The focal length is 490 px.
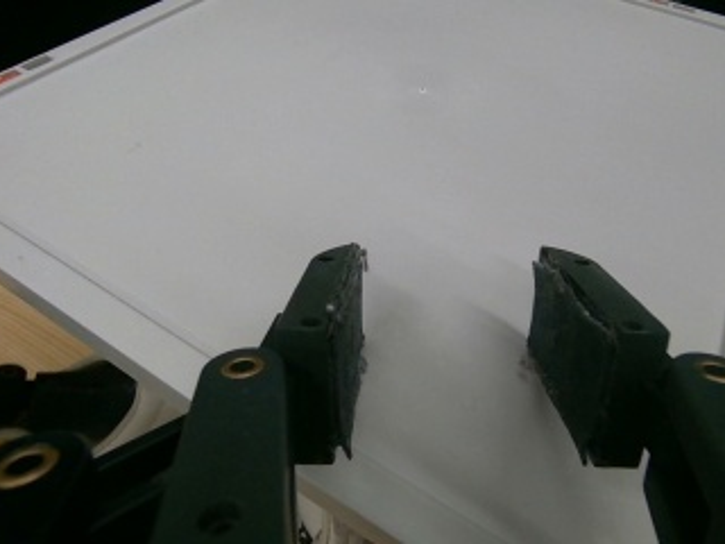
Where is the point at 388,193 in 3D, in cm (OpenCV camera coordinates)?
(0.8, -2.3, 14.5)

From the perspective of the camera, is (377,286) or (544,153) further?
(544,153)

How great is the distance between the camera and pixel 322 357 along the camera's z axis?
73 millimetres

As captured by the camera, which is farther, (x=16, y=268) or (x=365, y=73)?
(x=365, y=73)

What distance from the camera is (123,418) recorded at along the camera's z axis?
206 millimetres

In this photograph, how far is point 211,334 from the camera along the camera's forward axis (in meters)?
0.117

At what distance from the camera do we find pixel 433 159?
6.09 inches

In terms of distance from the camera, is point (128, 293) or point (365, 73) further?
point (365, 73)

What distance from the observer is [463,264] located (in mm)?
129

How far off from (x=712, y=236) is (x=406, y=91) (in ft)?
0.363

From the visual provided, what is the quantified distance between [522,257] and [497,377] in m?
0.037

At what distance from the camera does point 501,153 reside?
157 mm

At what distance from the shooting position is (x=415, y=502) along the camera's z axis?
9.0 centimetres

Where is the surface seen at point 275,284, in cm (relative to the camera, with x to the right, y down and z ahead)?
(-2.1, 0.3, 12.6)

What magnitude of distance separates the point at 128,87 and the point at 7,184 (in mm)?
53

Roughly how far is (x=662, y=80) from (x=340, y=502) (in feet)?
0.635

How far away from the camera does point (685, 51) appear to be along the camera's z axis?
0.644ft

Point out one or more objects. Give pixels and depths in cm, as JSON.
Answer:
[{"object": "top shelf", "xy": [438, 148], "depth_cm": 15.8}]
